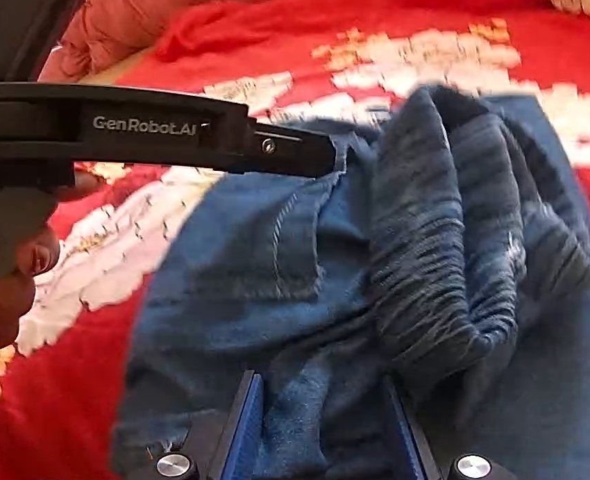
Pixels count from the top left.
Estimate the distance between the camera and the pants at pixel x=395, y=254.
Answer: 116 mm
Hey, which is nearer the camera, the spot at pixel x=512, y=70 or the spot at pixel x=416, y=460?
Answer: The spot at pixel x=416, y=460
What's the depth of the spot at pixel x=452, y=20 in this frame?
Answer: 432 mm
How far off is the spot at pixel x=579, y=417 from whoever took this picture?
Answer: 100 mm
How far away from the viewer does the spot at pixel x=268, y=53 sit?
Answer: 491 mm
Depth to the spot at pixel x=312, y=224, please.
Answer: 140 mm
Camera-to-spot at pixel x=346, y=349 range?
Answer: 116 mm
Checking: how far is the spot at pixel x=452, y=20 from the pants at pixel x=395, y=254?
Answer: 443 mm
